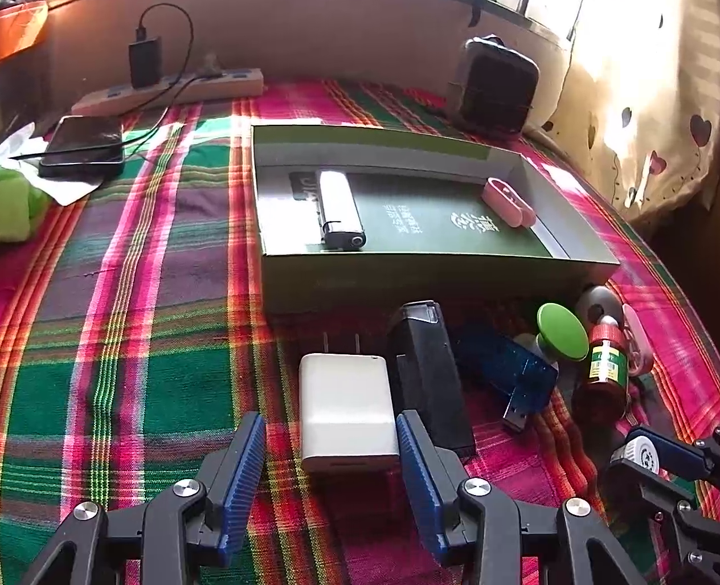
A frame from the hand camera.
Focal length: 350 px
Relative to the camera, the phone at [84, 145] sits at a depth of 21.4 centimeters.
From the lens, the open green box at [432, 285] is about 16.7 centimeters away.
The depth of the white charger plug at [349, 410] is 11.2 centimeters.
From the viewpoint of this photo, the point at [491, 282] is 17.7 centimeters away.
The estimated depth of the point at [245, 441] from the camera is 9.2 centimeters.
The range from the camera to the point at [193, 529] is 5.8 centimeters.
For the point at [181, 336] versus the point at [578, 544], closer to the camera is the point at [578, 544].
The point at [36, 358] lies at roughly 11.2 centimeters from the camera.
